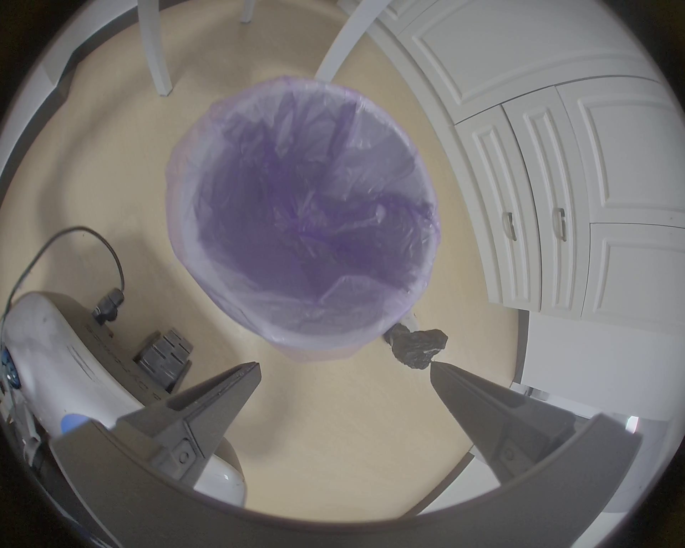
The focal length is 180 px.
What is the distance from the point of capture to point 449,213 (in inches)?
22.81

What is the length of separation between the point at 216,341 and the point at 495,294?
105.1cm

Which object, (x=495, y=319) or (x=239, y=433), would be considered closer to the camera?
(x=239, y=433)

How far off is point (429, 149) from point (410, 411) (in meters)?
0.94

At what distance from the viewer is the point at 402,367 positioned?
0.52m

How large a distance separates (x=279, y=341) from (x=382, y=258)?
0.15 metres

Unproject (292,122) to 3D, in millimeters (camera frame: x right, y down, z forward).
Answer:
(-48, -145, 142)

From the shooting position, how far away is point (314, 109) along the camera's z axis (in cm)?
13.9

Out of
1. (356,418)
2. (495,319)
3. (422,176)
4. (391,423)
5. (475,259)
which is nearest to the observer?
(422,176)

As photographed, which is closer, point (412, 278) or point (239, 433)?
point (412, 278)

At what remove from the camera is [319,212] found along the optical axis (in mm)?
265

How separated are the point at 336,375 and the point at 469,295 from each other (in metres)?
0.62

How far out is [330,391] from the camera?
1.358 ft

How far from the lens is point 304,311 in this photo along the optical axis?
0.14 m

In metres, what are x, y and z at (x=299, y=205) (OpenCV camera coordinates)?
(-0.062, -0.101, 0.257)

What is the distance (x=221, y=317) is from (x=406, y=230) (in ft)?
1.12

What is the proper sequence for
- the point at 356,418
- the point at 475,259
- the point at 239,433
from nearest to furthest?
the point at 239,433 → the point at 356,418 → the point at 475,259

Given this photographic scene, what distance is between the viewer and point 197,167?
91 mm

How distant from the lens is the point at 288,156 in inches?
7.48

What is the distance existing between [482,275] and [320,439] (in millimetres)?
891

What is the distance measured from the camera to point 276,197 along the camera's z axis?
0.24m

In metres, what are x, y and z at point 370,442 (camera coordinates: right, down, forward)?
(0.098, 0.575, 0.496)

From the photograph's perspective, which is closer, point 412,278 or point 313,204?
point 412,278
